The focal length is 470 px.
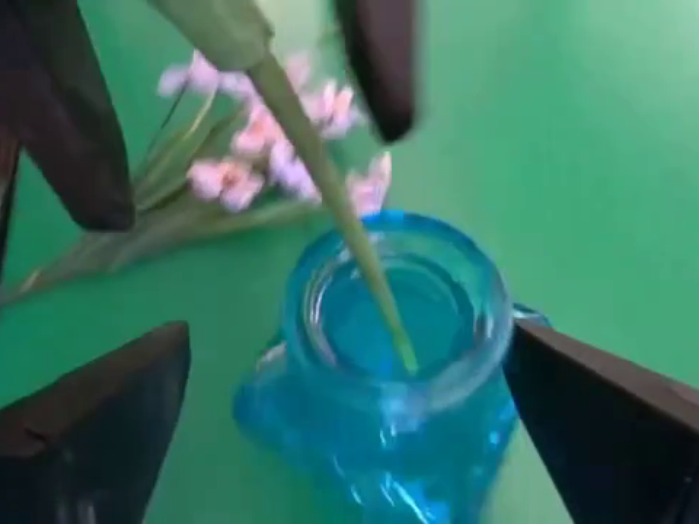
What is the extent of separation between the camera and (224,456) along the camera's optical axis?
20.4 cm

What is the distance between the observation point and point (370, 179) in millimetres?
275

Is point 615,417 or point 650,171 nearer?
point 615,417

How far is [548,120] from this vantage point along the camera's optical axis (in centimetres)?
29.3

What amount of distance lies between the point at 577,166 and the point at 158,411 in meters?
0.261

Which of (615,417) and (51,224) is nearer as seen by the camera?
(615,417)

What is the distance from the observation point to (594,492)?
0.085m

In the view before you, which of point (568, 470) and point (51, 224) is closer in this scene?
point (568, 470)

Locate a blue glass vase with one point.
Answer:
(427, 401)

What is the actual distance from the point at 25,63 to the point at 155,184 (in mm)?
231

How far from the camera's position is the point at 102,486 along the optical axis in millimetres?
64

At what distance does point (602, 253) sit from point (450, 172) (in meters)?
0.089

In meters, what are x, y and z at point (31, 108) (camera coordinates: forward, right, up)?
(0.073, -0.053, 0.026)

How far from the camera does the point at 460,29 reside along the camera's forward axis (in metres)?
0.351

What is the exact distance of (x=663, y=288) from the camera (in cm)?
22.8

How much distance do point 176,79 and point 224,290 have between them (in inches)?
7.25

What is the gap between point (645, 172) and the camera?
0.869ft

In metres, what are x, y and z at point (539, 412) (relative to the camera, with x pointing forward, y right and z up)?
(0.101, 0.039, -0.031)
